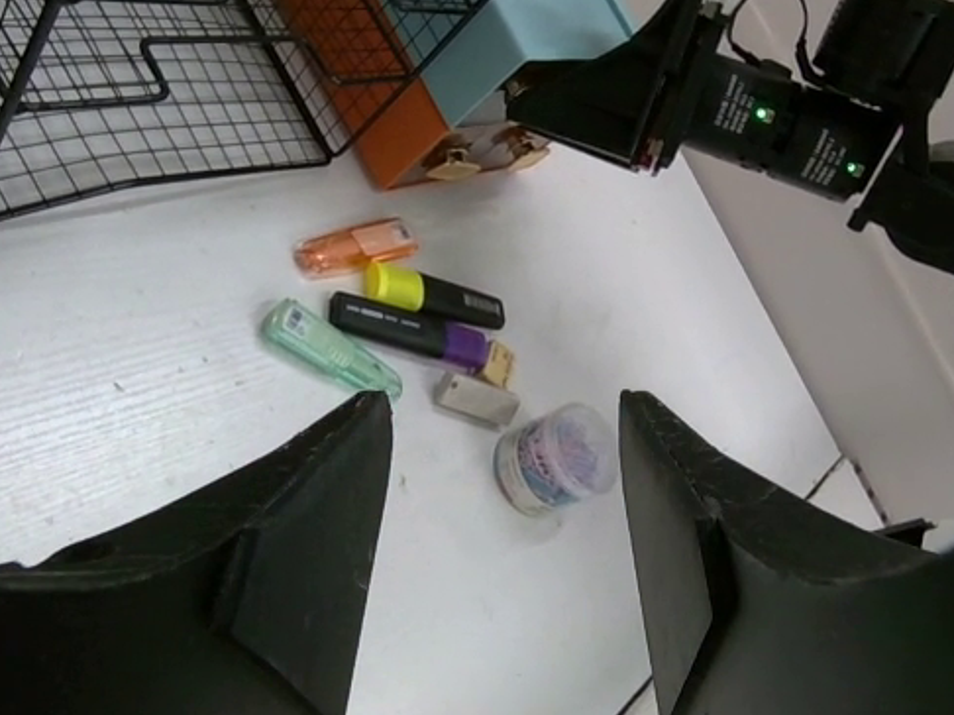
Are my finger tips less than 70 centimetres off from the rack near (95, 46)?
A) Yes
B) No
A)
